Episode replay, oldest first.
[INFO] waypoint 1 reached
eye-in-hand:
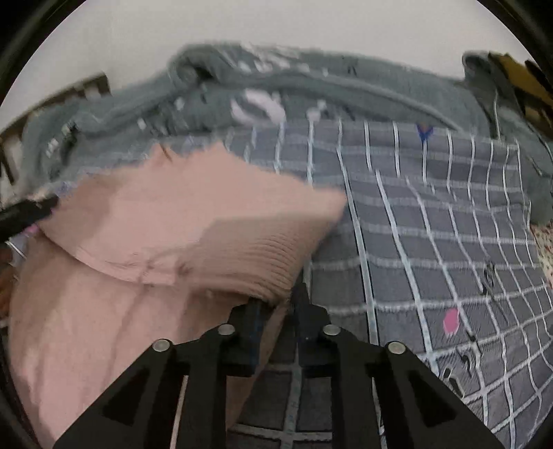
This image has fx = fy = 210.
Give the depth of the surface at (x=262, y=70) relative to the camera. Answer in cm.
30.5
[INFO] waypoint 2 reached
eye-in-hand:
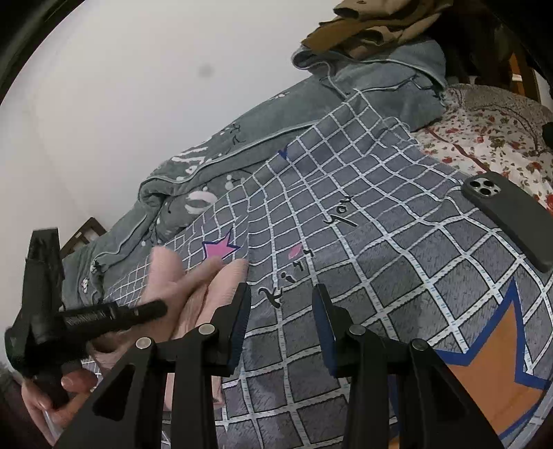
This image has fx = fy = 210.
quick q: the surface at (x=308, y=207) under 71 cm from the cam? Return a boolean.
True
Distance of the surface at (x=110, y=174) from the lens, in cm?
86.9
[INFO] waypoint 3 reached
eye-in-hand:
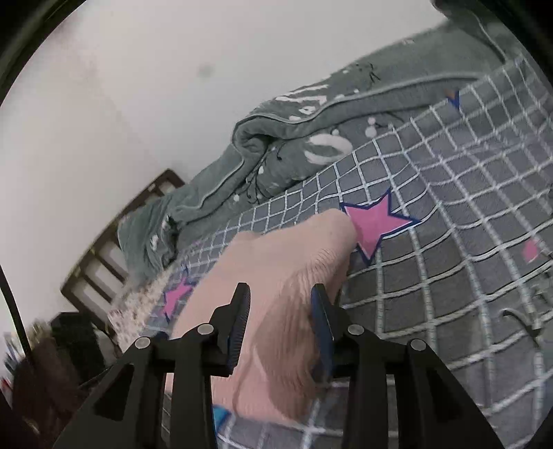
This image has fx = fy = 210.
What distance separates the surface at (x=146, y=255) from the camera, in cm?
77.1
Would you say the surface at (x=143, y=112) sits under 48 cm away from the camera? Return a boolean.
False
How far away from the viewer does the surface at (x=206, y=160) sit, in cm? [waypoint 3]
105.4
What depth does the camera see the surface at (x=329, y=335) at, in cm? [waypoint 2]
8.1
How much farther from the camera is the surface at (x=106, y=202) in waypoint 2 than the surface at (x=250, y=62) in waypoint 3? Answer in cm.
35.9
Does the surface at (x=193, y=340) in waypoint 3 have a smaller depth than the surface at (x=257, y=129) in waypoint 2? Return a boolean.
True
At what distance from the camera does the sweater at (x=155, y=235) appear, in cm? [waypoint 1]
16.7
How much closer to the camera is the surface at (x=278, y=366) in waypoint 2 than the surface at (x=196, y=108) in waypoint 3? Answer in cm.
68.3
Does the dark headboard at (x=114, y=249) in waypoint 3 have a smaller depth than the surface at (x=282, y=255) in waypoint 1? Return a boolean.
False
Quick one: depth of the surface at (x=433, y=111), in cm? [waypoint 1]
22.6
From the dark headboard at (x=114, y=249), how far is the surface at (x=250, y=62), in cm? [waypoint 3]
107.6
